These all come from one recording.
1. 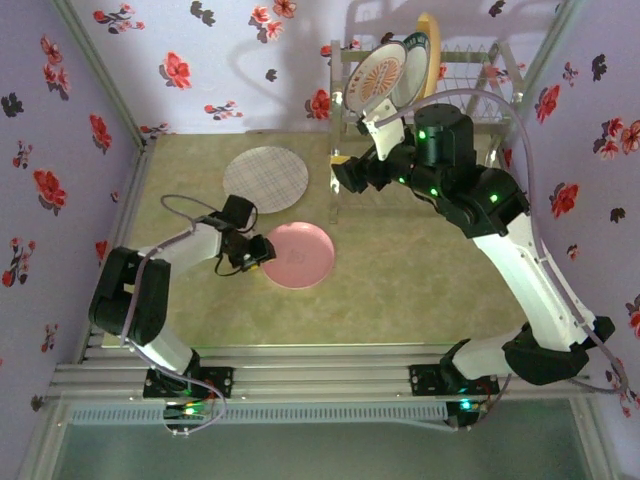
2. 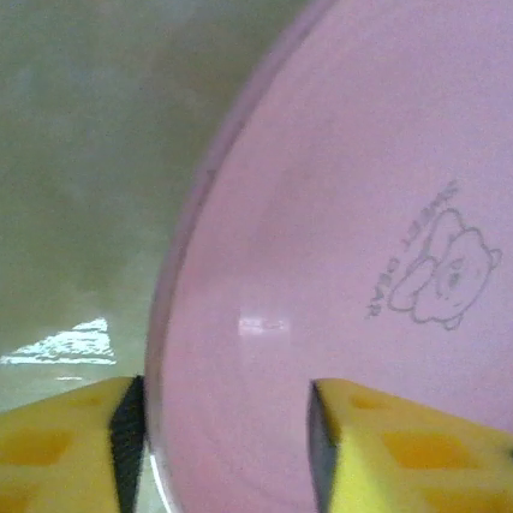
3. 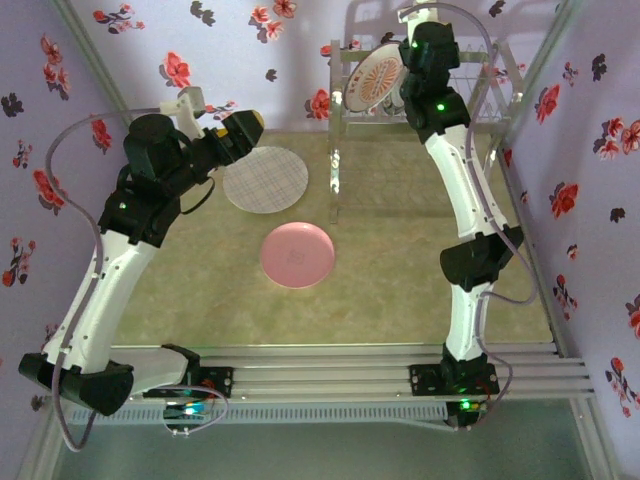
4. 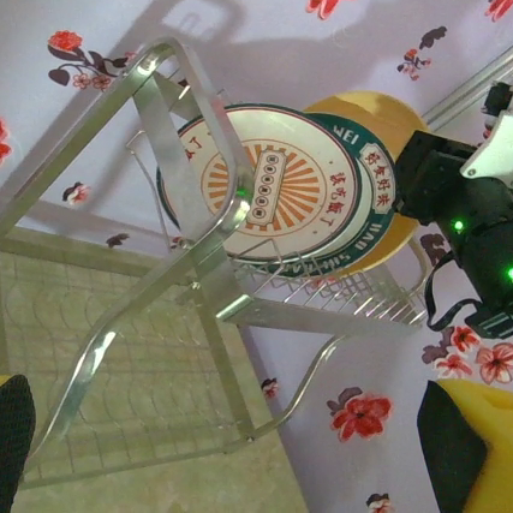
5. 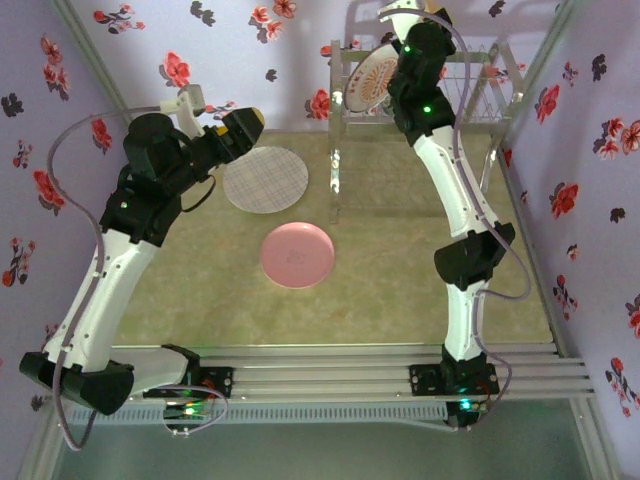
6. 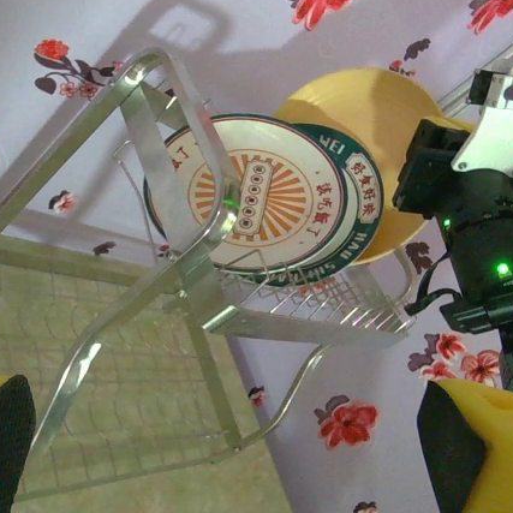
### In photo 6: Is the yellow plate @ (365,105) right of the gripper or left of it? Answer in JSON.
{"answer": "right"}

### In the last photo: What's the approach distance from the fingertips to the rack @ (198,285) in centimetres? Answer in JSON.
{"answer_cm": 19.9}

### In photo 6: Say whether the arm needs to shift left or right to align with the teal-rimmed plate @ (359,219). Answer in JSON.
{"answer": "right"}

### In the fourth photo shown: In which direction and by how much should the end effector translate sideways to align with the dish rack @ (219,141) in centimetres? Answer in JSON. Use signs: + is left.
{"left_cm": 0.7}

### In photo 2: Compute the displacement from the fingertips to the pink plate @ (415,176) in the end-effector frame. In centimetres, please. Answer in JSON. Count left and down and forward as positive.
{"left_cm": -4.8, "down_cm": -2.4, "forward_cm": 4.5}

